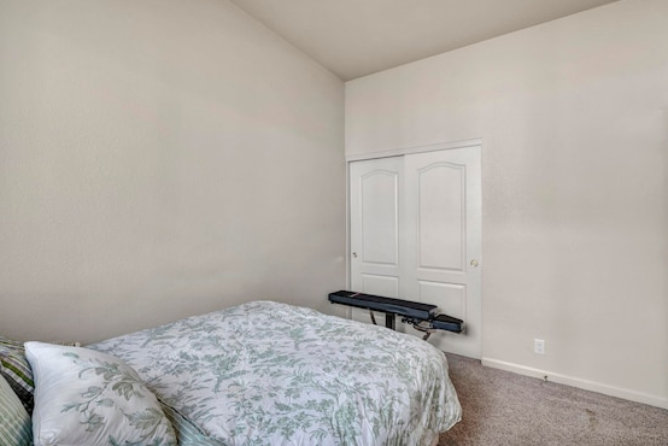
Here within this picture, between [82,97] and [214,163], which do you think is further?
[214,163]

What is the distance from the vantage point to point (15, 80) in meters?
1.50

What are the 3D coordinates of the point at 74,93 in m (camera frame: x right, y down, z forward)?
(-1.32, -0.66, 1.67)

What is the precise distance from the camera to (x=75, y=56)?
1674mm

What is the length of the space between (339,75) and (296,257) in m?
2.11

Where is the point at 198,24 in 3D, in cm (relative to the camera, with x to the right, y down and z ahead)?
(-93, -138, 221)

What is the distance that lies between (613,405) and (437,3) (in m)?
3.14

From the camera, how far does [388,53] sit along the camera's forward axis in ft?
9.92

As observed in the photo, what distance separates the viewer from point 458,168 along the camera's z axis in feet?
9.57

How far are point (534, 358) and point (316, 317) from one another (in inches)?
75.5

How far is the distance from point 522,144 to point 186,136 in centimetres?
261

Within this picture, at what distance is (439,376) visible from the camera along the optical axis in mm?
1479

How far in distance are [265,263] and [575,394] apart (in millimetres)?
2575

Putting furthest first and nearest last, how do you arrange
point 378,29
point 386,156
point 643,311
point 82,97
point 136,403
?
point 386,156 → point 378,29 → point 643,311 → point 82,97 → point 136,403

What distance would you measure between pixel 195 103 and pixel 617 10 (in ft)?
10.2

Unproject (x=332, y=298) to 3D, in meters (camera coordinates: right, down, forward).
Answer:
(-0.01, 0.75, 3.12)

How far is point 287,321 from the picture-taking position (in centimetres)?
194

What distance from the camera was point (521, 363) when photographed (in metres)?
2.56

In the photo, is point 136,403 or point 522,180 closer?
point 136,403

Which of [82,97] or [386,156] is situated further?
[386,156]

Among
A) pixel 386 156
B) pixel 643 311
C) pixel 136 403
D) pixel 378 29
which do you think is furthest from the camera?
pixel 386 156

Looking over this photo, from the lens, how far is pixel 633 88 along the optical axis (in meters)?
2.12

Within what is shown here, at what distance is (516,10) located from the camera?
233 cm
